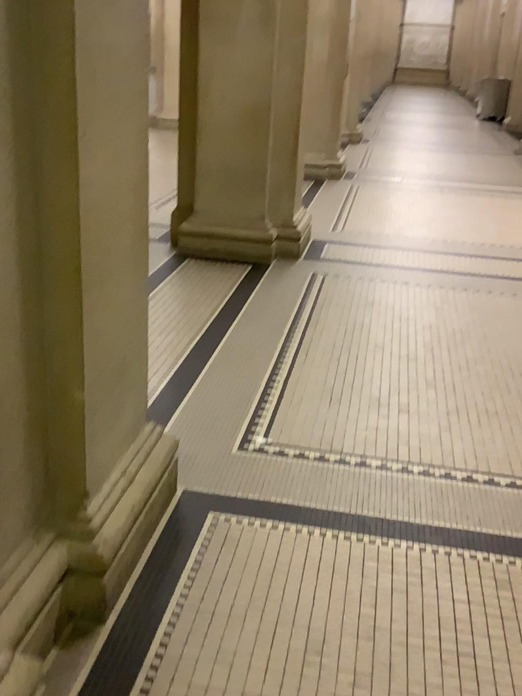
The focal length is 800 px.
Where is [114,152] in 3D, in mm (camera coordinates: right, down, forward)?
(-382, -508, 2070)

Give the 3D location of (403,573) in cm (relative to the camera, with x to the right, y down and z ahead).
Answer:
(43, 68, 243)

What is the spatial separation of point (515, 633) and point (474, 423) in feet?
4.37

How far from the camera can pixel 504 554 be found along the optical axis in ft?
8.36

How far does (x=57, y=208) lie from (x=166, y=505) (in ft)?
3.95

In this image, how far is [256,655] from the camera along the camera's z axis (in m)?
2.07

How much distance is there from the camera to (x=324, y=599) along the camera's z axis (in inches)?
90.3

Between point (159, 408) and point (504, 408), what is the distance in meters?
1.55

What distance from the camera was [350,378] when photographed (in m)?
3.81

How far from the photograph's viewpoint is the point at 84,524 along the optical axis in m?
2.18

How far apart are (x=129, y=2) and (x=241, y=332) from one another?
96.6 inches

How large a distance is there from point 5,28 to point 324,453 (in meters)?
1.99

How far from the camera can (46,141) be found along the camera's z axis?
1801 millimetres

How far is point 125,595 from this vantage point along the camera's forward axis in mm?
2249

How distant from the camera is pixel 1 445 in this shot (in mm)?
1806

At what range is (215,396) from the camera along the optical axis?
3541 millimetres

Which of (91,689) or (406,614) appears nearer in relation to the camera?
(91,689)

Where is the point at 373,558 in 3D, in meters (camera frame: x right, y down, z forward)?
(0.35, 0.65, 2.49)

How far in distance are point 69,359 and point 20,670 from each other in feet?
2.37
